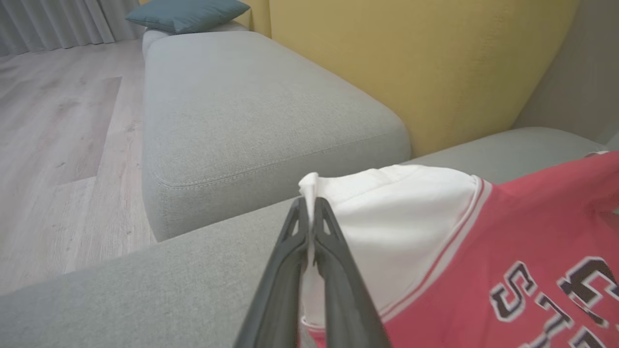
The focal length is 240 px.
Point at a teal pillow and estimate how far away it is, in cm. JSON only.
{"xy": [188, 15], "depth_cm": 110.7}
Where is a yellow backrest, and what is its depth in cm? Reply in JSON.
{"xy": [425, 63], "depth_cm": 50.8}
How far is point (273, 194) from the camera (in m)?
0.414
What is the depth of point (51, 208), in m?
0.733
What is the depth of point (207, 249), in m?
0.241
